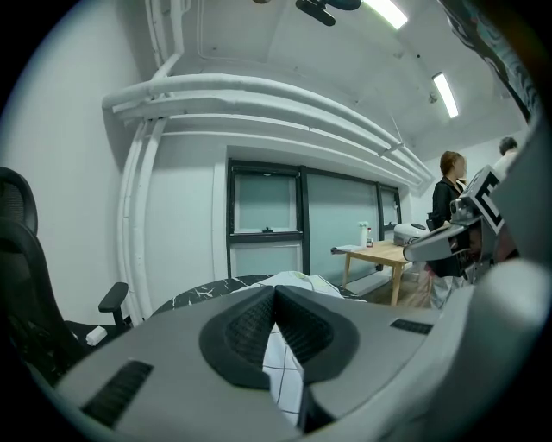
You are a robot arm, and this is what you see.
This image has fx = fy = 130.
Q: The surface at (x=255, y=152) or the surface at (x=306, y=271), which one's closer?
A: the surface at (x=255, y=152)
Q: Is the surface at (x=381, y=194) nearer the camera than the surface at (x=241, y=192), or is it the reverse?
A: the surface at (x=241, y=192)
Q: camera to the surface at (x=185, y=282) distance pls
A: 0.9 metres
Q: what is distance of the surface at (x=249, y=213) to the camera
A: 1.4 metres
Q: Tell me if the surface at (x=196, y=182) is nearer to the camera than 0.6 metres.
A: no
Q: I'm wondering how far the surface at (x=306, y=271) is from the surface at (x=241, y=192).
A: 1.2 metres
